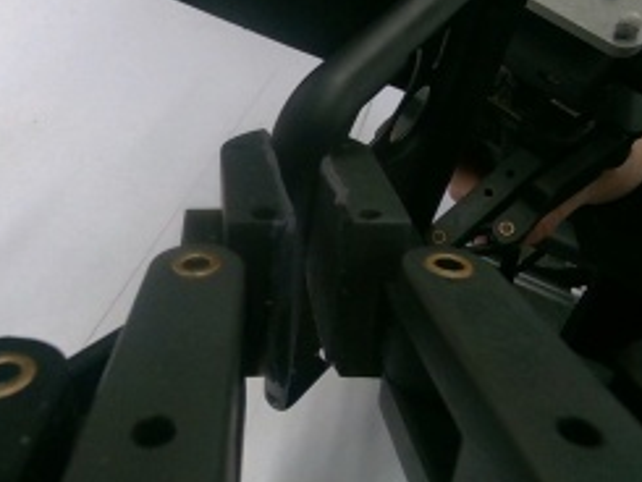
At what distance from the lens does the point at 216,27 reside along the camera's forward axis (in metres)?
0.549

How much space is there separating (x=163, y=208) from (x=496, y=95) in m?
0.221

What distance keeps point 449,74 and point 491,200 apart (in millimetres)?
76

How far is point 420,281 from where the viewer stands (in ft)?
0.258

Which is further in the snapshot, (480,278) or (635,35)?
(635,35)

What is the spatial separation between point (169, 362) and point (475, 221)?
0.525ft

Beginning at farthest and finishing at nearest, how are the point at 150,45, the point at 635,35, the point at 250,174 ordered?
the point at 150,45, the point at 635,35, the point at 250,174

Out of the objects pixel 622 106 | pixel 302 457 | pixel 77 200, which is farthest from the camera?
pixel 77 200

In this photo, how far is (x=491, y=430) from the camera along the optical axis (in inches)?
2.33

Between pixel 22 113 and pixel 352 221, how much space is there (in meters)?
0.365

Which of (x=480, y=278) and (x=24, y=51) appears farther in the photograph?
(x=24, y=51)

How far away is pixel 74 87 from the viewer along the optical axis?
0.412m

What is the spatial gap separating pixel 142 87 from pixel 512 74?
313 millimetres

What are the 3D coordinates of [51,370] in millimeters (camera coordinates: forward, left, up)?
(62, 31, -15)

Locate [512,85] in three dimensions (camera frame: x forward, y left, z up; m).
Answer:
(0.218, -0.070, 0.058)

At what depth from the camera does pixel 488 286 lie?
78 mm

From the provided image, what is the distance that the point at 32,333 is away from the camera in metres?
0.269

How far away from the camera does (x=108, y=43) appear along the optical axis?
1.534 feet

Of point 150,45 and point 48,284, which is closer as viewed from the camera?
point 48,284

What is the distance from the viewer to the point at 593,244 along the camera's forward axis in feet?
1.053

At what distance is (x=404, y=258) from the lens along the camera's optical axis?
8.4cm

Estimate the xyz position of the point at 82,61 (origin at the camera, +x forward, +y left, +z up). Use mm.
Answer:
(438, 193, 146)

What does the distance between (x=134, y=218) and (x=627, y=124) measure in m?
0.261
